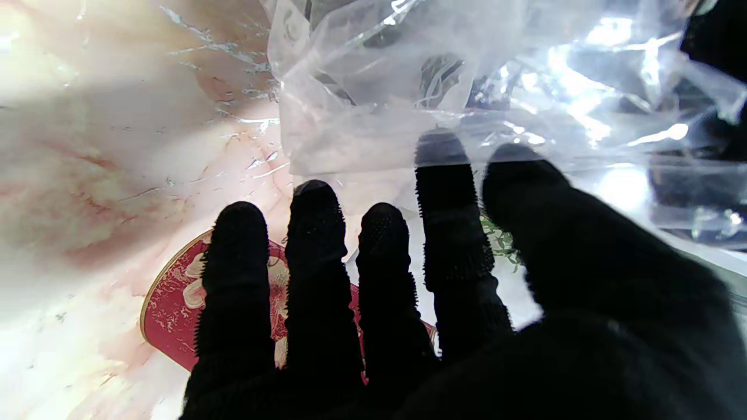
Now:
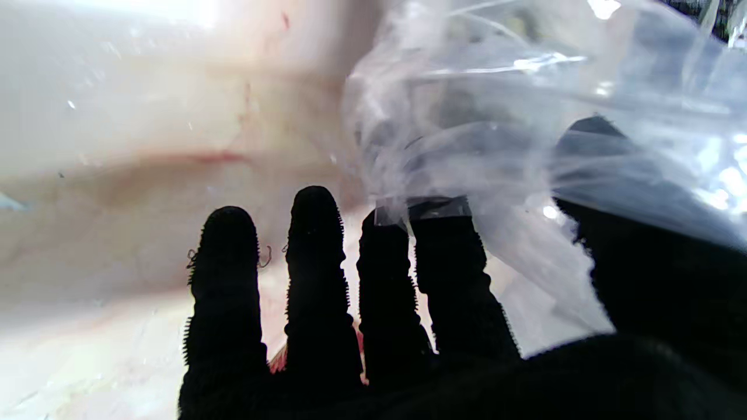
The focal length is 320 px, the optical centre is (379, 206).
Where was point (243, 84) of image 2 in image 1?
out of view
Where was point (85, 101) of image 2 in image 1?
out of view
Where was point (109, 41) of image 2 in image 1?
out of view
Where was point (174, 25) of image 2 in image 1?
out of view
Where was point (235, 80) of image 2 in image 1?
out of view
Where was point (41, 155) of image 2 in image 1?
out of view
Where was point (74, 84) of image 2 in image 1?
out of view
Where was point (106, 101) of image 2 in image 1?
out of view
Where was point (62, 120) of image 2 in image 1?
out of view
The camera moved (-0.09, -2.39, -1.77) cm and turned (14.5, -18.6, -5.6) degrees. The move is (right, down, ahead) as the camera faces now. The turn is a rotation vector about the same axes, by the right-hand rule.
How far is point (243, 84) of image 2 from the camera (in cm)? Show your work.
In image 1: out of view, so can't triangulate
Depth ≈ 15.5 cm
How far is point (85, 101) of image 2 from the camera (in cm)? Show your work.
In image 1: out of view, so can't triangulate
Depth ≈ 11.5 cm
